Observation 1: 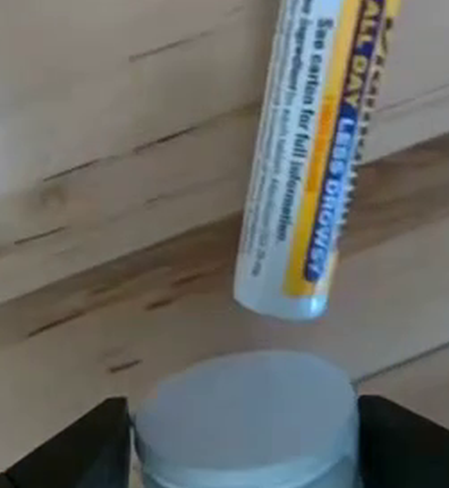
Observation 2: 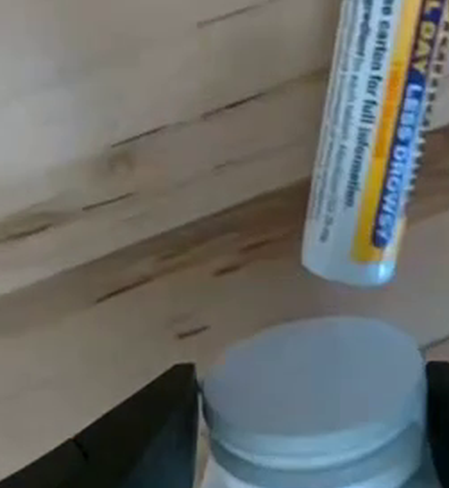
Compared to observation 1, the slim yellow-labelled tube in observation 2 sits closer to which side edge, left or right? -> right
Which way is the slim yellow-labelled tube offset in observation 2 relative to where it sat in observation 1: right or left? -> right
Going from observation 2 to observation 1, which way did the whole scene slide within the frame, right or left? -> left
